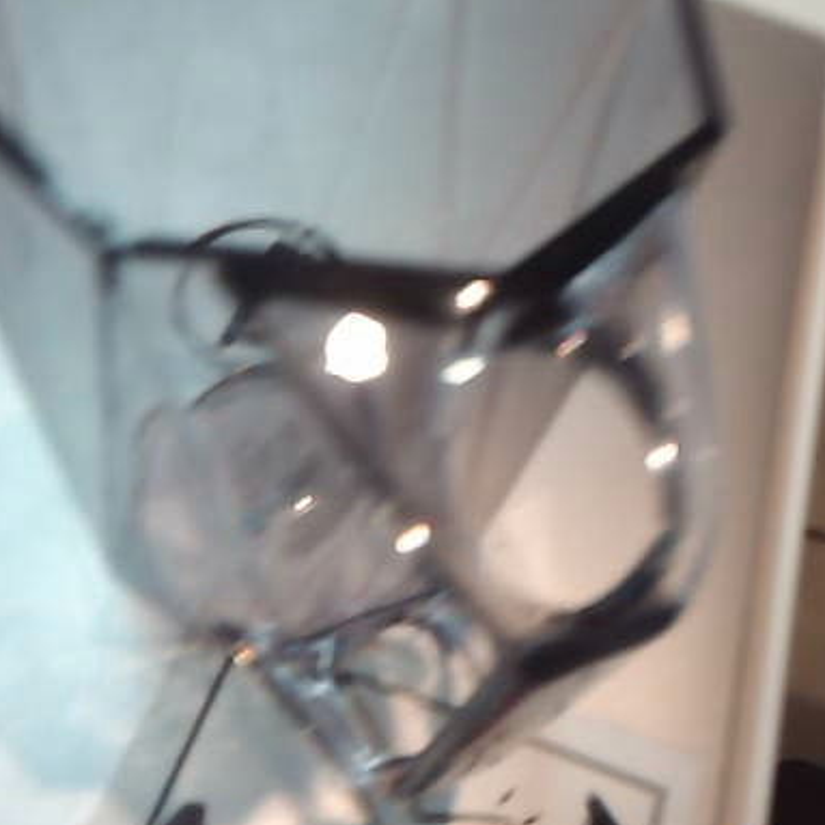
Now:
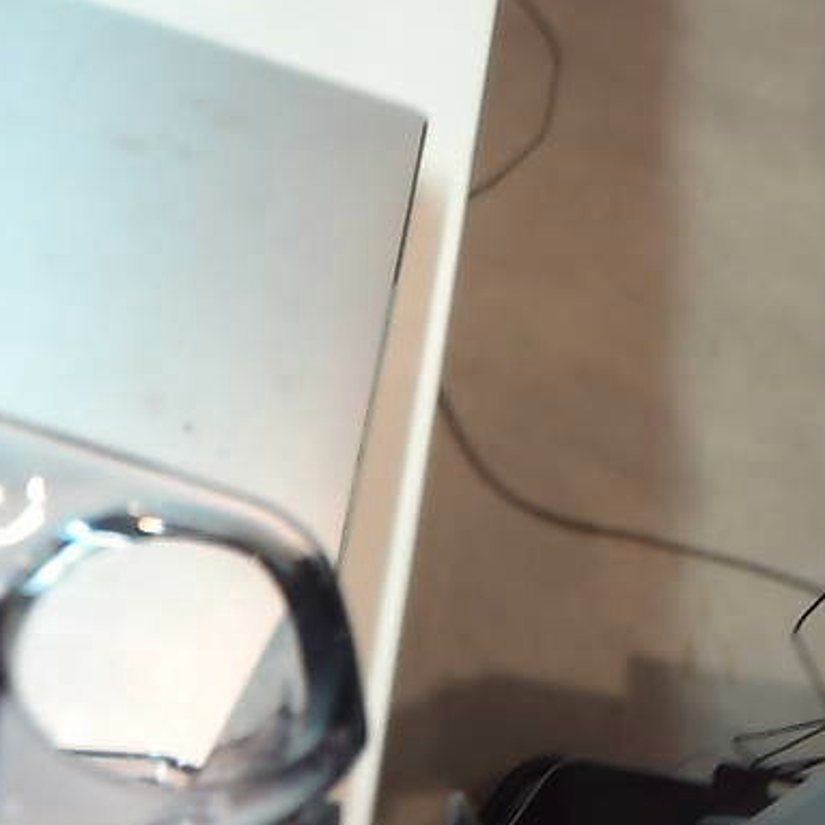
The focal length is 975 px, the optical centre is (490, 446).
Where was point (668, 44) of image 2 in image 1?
out of view
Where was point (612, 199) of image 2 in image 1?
out of view
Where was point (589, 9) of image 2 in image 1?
out of view
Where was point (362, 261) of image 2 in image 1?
[785, 174]
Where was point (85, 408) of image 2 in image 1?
hidden
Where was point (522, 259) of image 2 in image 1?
hidden
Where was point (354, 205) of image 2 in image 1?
[774, 126]
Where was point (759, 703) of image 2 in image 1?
out of view
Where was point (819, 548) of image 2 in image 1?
out of view
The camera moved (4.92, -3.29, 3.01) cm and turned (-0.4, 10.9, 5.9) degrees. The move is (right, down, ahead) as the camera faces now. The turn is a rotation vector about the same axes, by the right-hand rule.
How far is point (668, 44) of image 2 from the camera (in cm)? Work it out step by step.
Same point in image 1: out of view, so can't triangulate
Depth ≈ 176.1 cm
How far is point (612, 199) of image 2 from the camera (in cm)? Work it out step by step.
Same point in image 1: out of view, so can't triangulate
Depth ≈ 148.1 cm
